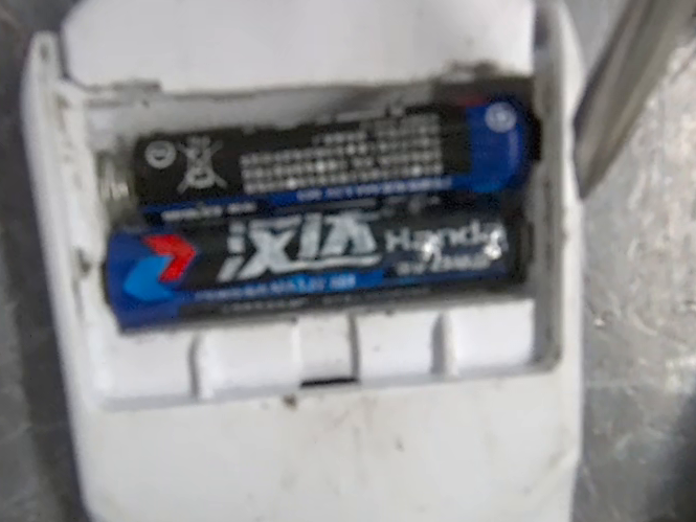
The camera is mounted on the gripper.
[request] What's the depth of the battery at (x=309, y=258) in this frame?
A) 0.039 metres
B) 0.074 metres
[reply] B) 0.074 metres
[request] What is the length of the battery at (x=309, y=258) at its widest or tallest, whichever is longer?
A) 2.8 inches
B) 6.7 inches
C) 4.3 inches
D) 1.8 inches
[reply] D) 1.8 inches
